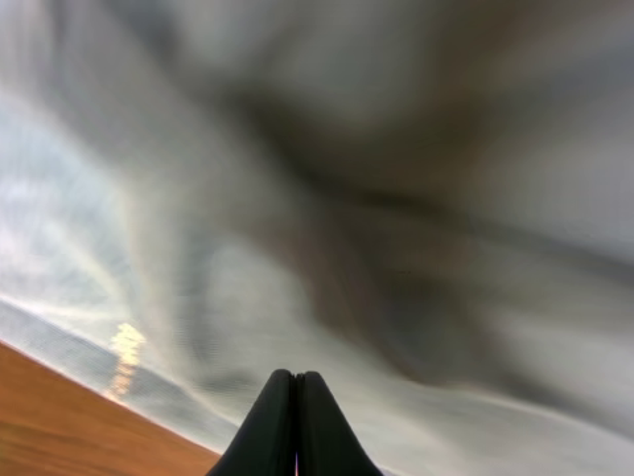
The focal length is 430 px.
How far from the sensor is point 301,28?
0.076m

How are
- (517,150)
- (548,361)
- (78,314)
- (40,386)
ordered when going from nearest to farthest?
(517,150)
(548,361)
(78,314)
(40,386)

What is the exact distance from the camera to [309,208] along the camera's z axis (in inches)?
3.73

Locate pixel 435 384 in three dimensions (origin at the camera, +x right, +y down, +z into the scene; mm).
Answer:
(30, 37, 110)

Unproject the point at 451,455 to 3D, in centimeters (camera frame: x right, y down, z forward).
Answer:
(3.7, 6.1, 12.1)

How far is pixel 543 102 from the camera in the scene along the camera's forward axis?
0.237 feet

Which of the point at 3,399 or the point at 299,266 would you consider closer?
the point at 299,266

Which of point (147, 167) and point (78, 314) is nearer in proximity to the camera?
point (147, 167)

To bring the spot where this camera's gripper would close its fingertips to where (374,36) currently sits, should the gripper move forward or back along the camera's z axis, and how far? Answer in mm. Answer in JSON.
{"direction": "back", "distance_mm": 21}

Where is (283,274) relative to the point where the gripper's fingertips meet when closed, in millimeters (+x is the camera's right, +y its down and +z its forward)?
(-3, -26, 10)

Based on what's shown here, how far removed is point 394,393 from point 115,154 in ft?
0.303

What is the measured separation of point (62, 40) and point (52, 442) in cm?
18.0

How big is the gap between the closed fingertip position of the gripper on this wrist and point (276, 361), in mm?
25

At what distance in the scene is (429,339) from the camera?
104 millimetres

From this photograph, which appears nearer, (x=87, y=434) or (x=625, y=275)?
(x=625, y=275)

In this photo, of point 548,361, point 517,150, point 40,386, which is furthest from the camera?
point 40,386

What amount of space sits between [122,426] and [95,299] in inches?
2.72

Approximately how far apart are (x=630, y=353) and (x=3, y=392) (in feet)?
0.713

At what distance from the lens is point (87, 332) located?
13.1cm

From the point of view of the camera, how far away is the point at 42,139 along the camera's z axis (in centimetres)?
10.0

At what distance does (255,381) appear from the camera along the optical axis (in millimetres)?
124

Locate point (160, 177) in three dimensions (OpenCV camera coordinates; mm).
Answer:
(-37, -14, 98)

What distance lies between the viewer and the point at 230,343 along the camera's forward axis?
0.390ft

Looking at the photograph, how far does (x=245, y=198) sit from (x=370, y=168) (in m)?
0.029

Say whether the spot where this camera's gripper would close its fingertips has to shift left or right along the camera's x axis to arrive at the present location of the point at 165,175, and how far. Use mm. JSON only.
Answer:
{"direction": "left", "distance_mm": 30}

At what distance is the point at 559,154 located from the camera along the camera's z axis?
0.076 m
